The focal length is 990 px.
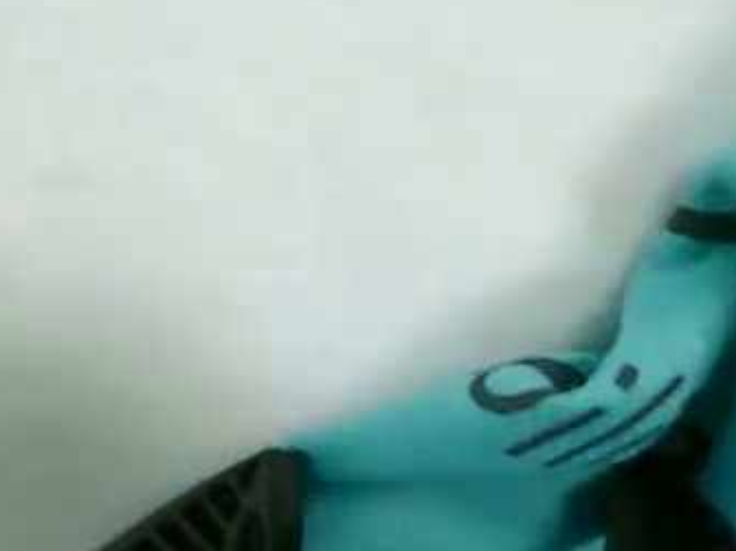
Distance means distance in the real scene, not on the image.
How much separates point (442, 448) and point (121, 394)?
3.7 cm

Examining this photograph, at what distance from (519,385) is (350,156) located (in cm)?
3.3

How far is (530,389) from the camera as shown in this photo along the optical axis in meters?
0.112

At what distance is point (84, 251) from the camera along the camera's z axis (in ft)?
0.337

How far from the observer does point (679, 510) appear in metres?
0.112

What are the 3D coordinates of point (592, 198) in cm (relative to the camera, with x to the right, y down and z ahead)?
(2.4, -0.8, 10.6)

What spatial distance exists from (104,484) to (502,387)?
0.048 metres

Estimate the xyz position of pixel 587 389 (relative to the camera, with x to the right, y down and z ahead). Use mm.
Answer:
(24, 13, 111)

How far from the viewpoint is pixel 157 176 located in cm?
10.0

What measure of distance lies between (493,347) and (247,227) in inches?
1.23

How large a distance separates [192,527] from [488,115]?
0.179 feet

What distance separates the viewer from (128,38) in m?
0.094

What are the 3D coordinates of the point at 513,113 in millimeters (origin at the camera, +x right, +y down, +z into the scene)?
(14, -16, 101)

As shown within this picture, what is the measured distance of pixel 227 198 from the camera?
0.102 meters

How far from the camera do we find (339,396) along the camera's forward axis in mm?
113

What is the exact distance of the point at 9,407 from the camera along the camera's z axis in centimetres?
10.9

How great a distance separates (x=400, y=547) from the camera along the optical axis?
0.403 ft
